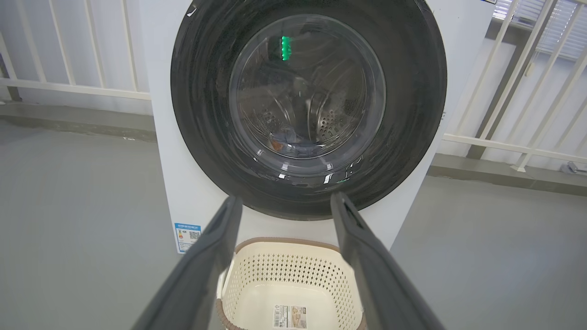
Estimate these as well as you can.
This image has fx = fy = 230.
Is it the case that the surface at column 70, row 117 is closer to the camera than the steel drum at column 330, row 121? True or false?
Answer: False.
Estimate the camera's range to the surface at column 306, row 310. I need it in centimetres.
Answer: It's 51.4 cm away.
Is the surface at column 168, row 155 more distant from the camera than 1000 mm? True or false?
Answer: False.
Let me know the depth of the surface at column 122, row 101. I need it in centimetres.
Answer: 112.3 cm from the camera.
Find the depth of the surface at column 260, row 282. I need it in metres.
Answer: 0.558 m.
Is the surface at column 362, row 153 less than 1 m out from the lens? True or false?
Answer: True.
